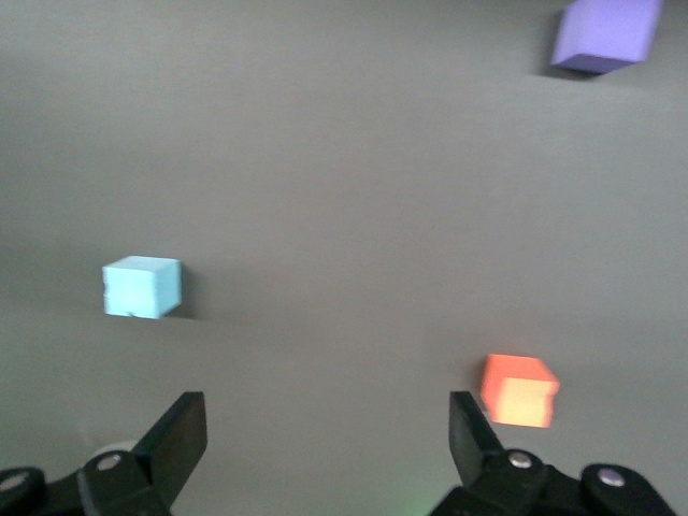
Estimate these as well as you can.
depth at point (348, 402) ... 57.3 centimeters
point (140, 329) distance from lens ... 56.1 centimeters
d_depth(point (525, 398), point (477, 450)) ... 38.4 centimeters
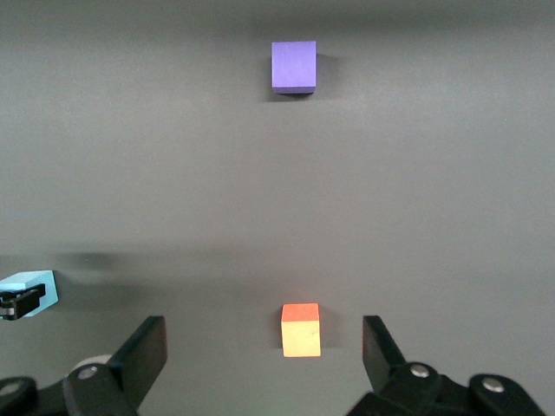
depth at point (6, 210) ... 59.0 centimeters
point (122, 342) distance from lens ... 62.5 centimeters
